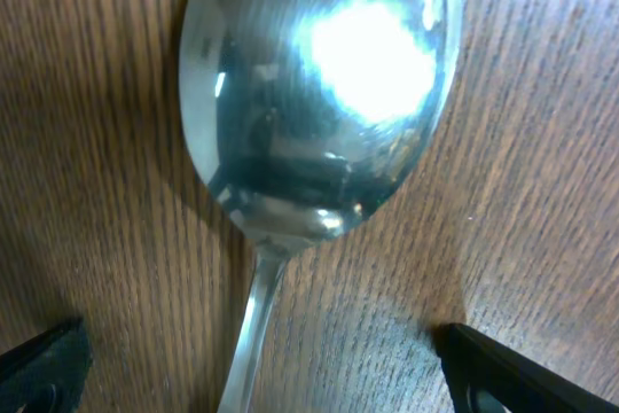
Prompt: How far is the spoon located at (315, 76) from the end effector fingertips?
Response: 0.07 m

